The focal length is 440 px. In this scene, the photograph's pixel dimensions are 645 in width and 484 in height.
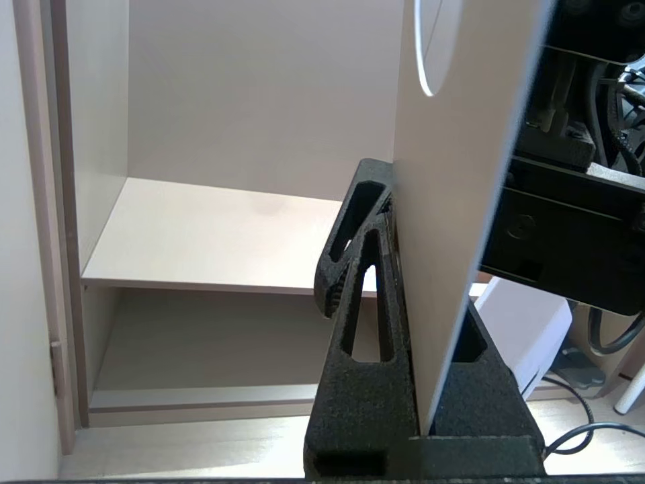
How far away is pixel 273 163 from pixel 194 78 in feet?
0.929

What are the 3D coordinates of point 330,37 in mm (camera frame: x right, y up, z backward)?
(23, 494, -1063)

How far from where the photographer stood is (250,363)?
116.0cm

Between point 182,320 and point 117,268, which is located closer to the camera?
point 117,268

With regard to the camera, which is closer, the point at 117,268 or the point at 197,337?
the point at 117,268

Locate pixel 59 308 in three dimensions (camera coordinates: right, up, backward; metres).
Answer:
(-0.443, -0.113, -0.770)

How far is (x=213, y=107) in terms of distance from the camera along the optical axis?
1088mm

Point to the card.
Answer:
(455, 222)

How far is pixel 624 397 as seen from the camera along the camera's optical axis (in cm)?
129.2

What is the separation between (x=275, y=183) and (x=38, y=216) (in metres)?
0.663

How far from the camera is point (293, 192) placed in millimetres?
1270

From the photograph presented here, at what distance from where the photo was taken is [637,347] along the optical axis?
1243mm

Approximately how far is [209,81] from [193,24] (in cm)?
12.3

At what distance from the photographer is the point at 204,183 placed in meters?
1.189

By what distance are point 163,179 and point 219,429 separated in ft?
2.070

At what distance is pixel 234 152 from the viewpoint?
116.1 cm

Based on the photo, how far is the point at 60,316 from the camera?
77.5 cm

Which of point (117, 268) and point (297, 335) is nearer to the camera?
point (117, 268)
